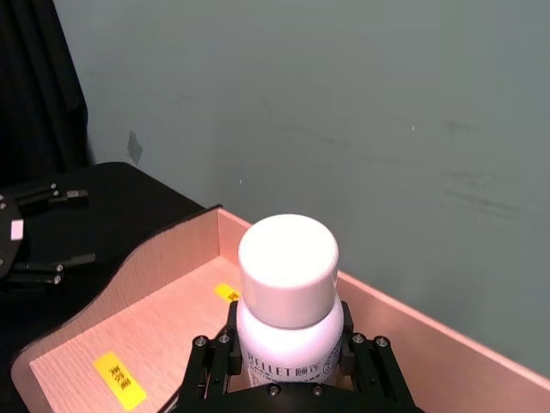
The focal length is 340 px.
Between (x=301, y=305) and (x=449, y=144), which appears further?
(x=449, y=144)

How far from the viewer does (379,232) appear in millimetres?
373

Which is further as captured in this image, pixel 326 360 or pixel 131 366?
pixel 131 366

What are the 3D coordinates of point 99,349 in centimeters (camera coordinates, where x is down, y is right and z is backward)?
(10.3, -12.5, -24.2)

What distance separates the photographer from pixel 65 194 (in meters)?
0.323

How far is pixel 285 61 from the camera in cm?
37.7

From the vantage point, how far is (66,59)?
2.562 ft

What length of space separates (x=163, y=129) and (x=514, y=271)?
0.558m

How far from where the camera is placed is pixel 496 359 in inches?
7.13

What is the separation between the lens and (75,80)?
0.800 metres

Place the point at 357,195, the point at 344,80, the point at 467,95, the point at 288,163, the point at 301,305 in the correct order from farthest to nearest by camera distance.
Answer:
the point at 288,163, the point at 357,195, the point at 344,80, the point at 467,95, the point at 301,305

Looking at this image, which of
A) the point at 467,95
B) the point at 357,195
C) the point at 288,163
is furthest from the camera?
the point at 288,163

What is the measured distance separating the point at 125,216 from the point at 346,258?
37.5 cm

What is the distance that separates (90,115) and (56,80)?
10.2cm

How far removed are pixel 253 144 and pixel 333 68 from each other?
0.160 meters

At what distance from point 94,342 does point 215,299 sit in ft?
0.309

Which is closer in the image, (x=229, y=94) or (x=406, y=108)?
(x=406, y=108)

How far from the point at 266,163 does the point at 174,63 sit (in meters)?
0.226

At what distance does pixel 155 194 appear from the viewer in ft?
2.102

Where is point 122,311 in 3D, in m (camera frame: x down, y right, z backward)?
(0.085, -0.122, -0.273)

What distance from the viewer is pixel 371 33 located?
0.303m

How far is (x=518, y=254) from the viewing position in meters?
0.284

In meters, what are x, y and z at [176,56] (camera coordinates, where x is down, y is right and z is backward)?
(-0.229, -0.147, -0.513)
